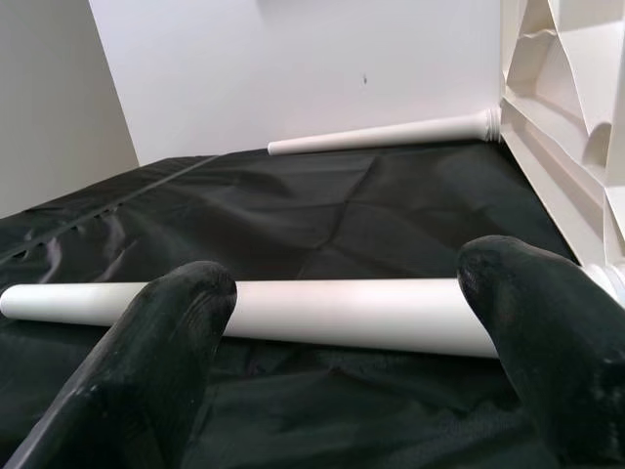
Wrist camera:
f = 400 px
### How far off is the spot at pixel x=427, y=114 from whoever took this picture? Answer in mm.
590

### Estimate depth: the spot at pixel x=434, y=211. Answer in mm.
317

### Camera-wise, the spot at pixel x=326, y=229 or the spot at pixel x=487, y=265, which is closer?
spot at pixel x=487, y=265

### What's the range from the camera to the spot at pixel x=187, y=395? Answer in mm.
72

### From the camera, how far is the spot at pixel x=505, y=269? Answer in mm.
80

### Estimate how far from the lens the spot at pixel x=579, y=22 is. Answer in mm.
234

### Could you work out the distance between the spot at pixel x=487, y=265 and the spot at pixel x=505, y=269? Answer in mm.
6

